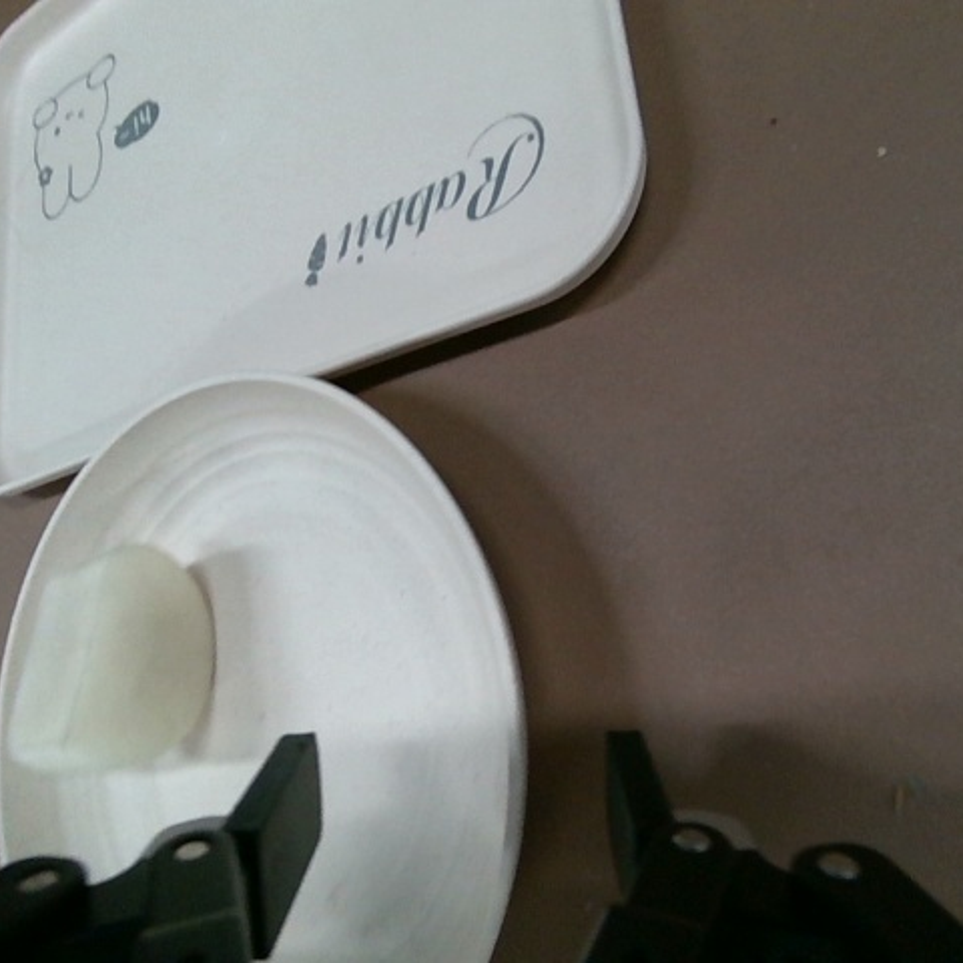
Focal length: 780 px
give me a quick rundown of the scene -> A white rectangular tray with a rabbit-style doodle and upside-down lettering sits at the top left, on a brown surface. Below it is a round white dish holding a pale, rounded lump that looks like a bun. Two dark gripper fingers come in from the bottom edge.
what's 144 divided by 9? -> It's 16
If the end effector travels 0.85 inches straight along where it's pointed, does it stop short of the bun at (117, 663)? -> yes
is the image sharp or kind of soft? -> It's a bit soft and grainy, especially around the gripper and the lower part of the frame.
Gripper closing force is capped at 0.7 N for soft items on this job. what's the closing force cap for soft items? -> 0.7 N
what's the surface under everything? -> A plain brown tabletop or mat
